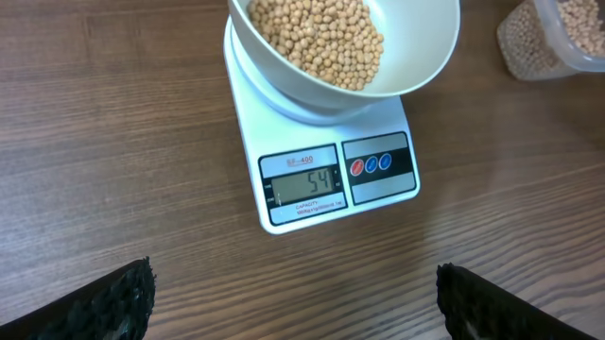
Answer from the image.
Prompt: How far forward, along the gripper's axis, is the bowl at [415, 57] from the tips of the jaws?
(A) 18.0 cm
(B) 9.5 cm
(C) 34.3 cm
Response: (A) 18.0 cm

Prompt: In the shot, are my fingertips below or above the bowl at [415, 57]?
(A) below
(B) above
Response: (A) below

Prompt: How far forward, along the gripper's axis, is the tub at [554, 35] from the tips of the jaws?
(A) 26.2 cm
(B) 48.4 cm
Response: (A) 26.2 cm

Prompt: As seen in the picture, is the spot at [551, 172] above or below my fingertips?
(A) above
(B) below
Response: (A) above

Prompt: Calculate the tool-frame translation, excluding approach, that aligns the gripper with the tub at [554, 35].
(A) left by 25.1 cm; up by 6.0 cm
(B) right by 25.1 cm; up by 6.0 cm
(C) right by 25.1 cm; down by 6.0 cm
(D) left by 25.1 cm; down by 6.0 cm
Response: (B) right by 25.1 cm; up by 6.0 cm

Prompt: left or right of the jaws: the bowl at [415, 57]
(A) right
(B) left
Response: (A) right

